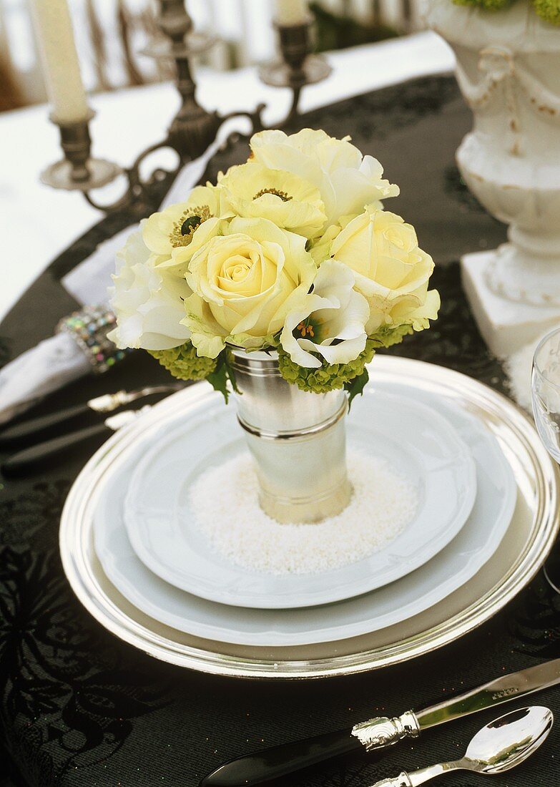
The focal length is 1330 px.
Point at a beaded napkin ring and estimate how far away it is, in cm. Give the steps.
Location: (94, 336)
Endpoints: (77, 312), (113, 365)
Apparent size = sqrt((113 - 77)^2 + (365 - 312)^2) = 64 px
True size ≈ 5.2 cm
Depth = focal length * true size / apparent size = 1330 * 5.2 / 64 = 108.1 cm
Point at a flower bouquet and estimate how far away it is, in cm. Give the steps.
Location: (281, 302)
Endpoints: (277, 132), (284, 519)
Apparent size = sqrt((284 - 277)^2 + (519 - 132)^2) = 387 px
True size ≈ 21.9 cm
Depth = focal length * true size / apparent size = 1330 * 21.9 / 387 = 75.3 cm
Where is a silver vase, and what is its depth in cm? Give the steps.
Location: (292, 441)
Endpoints: (254, 353), (324, 517)
Apparent size = sqrt((324 - 254)^2 + (517 - 353)^2) = 178 px
True size ≈ 11.1 cm
Depth = focal length * true size / apparent size = 1330 * 11.1 / 178 = 82.9 cm
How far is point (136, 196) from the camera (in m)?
1.20
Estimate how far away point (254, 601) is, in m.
0.79
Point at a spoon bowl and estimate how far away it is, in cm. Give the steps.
Location: (508, 740)
Endpoints: (463, 766), (551, 712)
Apparent size = sqrt((551 - 463)^2 + (766 - 712)^2) = 103 px
True size ≈ 5.6 cm
Depth = focal length * true size / apparent size = 1330 * 5.6 / 103 = 72.3 cm
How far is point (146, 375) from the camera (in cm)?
107.5
